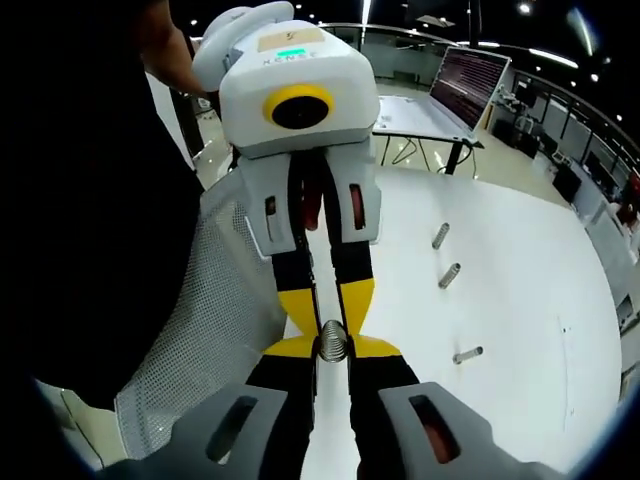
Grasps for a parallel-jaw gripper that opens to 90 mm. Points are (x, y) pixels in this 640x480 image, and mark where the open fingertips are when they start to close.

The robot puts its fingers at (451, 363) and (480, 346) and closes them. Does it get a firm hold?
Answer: Yes

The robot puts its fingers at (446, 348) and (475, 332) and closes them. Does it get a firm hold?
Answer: No

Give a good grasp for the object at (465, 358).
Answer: [[463, 343], [471, 366]]

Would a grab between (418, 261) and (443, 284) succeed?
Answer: No

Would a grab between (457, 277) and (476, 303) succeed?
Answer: No

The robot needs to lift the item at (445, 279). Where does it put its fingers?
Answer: [[440, 269], [457, 284]]

